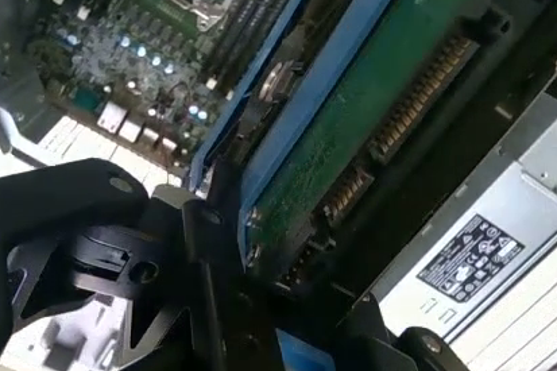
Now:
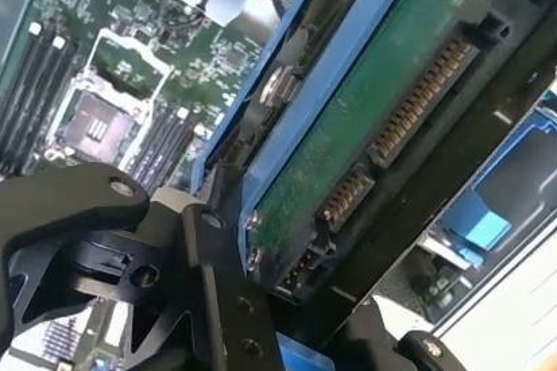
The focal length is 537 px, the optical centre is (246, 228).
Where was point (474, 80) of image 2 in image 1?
moved
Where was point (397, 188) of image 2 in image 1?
moved
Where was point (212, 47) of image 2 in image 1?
out of view
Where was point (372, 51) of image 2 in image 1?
moved
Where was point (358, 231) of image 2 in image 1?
moved
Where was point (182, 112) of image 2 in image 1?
out of view
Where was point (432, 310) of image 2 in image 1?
out of view
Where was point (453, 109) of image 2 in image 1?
moved
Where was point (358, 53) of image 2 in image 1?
moved
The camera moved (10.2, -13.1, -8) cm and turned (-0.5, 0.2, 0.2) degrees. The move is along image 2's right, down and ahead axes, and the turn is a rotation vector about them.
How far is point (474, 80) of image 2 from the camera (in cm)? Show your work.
Match in image 1: it moved, so can't triangulate
Estimated depth ≈ 9.2 cm
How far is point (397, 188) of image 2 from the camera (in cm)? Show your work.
Match in image 1: it moved, so can't triangulate
Estimated depth ≈ 10.1 cm
